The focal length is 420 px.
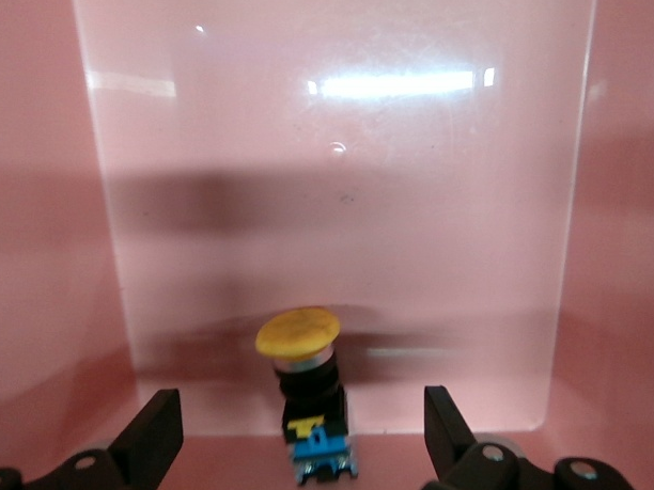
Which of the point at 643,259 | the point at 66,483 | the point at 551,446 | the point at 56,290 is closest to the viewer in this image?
the point at 66,483

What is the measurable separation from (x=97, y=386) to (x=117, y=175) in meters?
0.101

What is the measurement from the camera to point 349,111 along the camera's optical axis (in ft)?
0.597

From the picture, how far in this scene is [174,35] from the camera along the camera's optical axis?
0.175 meters

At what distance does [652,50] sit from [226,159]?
167 millimetres

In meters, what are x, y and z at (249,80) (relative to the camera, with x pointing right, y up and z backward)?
(-0.034, 0.072, -0.179)

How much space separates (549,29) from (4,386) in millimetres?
255

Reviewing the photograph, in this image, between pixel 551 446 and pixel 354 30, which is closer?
pixel 354 30

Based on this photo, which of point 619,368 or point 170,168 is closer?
point 619,368

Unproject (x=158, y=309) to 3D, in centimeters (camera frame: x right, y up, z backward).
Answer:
(-8.5, -3.2, -20.8)

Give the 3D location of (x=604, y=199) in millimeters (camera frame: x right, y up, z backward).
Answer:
(111, 18, -164)

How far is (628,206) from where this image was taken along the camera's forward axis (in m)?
0.150

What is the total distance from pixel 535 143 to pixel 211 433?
0.721ft

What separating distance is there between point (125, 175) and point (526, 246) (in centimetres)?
19.1

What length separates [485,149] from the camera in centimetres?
18.4

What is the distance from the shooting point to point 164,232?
0.198m

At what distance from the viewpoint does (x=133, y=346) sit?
214mm

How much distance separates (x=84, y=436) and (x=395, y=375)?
15.1cm

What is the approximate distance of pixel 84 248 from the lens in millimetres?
185

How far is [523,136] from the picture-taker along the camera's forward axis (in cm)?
18.2

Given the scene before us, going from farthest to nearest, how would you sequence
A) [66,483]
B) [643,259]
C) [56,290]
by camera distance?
1. [56,290]
2. [643,259]
3. [66,483]

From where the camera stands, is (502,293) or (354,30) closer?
(354,30)

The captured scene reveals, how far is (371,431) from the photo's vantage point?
22.2cm
